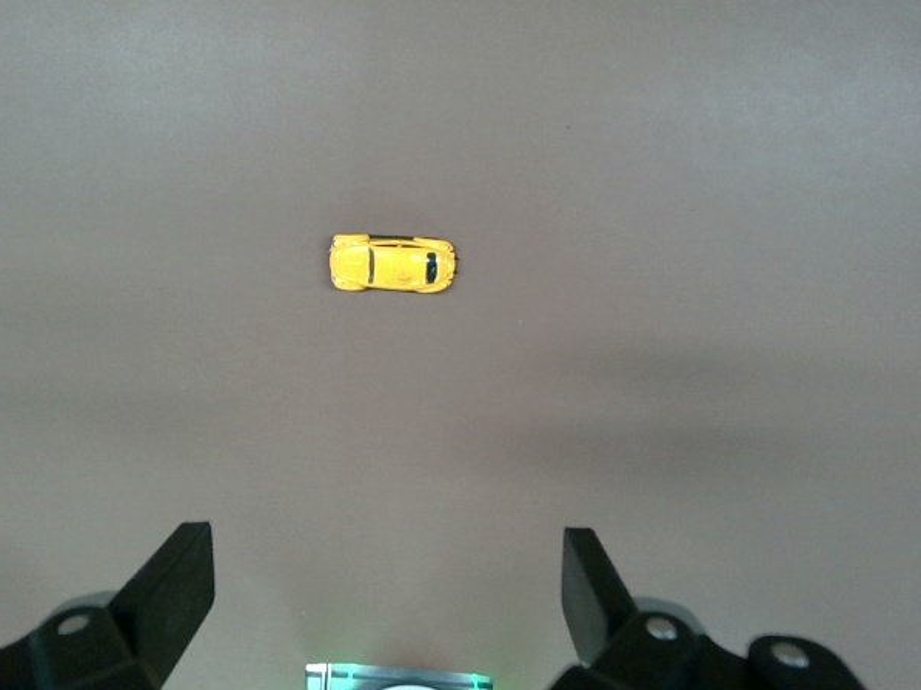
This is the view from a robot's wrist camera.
- I need to point straight at the yellow beetle car. How much left/right, how much up/down (centimetres)? Count right and down as positive.
= (-4.2, -7.1)
- How far to go forward till I'm level with the yellow beetle car (centimetres)?
= 33.9
